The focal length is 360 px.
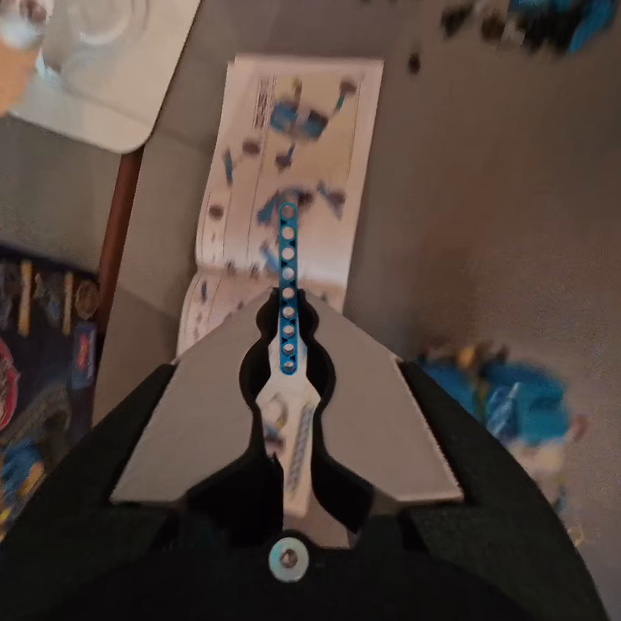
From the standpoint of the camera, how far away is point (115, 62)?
32.3 centimetres

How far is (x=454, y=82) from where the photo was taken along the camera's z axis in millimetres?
296

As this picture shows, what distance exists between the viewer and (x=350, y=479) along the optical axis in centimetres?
6.7

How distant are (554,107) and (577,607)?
13.32 inches

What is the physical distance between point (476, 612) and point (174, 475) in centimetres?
5.1

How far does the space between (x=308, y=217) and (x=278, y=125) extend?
0.085 m

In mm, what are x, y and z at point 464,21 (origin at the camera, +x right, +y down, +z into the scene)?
(118, -224, 298)

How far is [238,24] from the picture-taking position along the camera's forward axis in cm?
31.8

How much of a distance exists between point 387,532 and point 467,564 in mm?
12

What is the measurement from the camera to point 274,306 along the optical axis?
0.122m

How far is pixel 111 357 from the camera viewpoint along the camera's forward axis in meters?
0.311

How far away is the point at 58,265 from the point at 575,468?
416 millimetres

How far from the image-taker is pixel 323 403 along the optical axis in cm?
8.4

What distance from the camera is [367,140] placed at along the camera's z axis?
0.298m

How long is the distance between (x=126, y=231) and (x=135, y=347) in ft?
0.346

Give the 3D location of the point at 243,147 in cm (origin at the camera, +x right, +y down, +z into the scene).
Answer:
(-5.8, -13.6, 30.6)

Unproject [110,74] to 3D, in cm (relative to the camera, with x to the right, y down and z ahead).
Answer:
(-18.1, -21.0, 32.3)

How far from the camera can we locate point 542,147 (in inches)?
11.29
